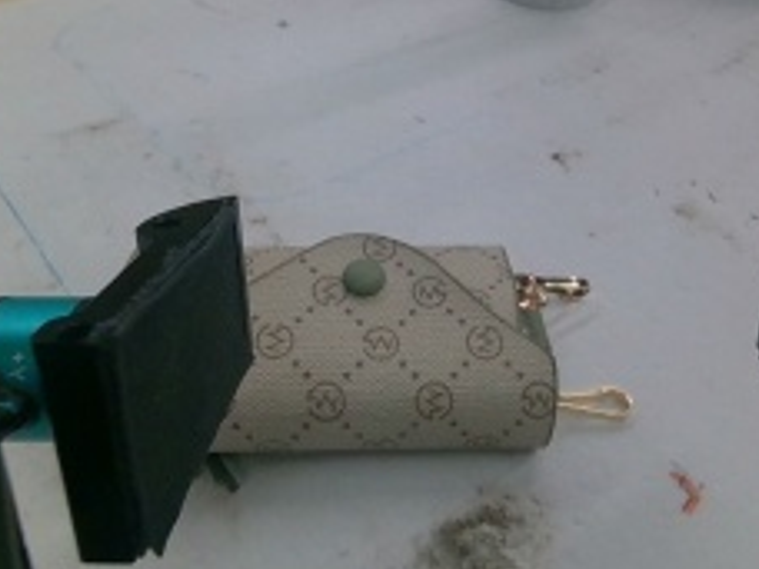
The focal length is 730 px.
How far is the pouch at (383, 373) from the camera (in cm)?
18.2
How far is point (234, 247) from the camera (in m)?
0.10
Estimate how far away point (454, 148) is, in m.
0.28
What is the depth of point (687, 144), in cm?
29.6
